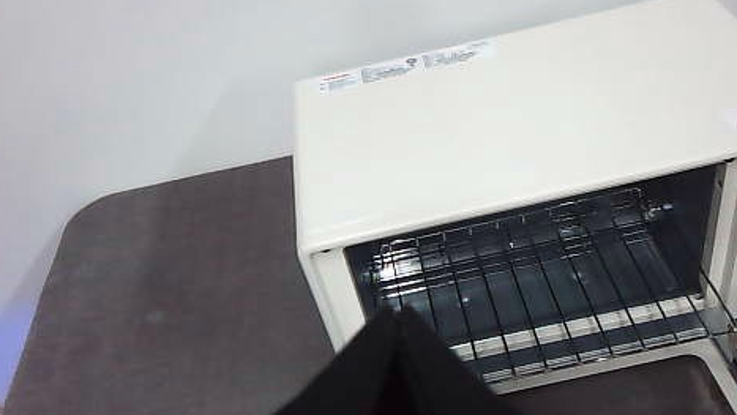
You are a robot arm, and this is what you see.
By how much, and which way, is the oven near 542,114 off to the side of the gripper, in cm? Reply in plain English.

Around 10.4 centimeters right.

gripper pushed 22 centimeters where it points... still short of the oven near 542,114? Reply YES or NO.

YES

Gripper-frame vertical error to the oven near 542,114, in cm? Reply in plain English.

Go 6.1 centimeters down.

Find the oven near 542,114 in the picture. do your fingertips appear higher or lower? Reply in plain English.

In the picture, the fingertips appear lower than the oven near 542,114.

